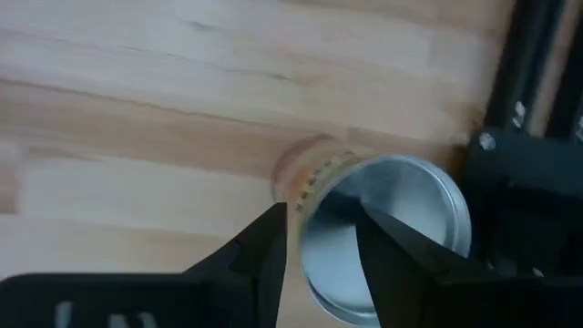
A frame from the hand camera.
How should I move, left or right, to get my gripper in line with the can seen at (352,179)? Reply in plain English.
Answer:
Right, I think.
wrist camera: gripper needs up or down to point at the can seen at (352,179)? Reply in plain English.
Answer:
Up, in the image.
